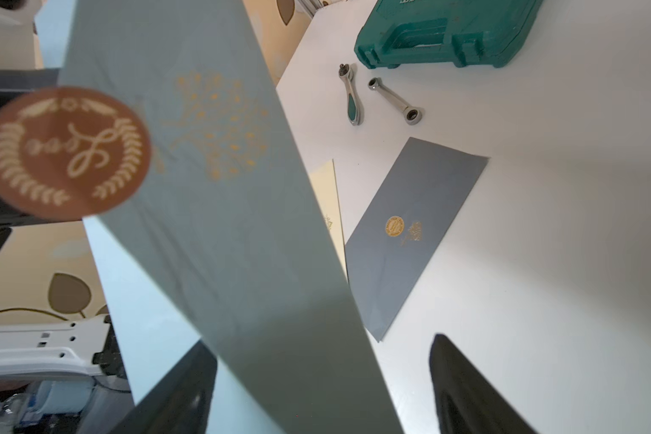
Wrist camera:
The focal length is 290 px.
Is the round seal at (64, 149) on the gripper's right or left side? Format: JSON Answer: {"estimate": "left"}
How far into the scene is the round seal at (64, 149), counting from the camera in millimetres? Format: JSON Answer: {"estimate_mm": 67}
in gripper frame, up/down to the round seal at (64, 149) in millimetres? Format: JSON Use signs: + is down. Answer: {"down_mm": -66}
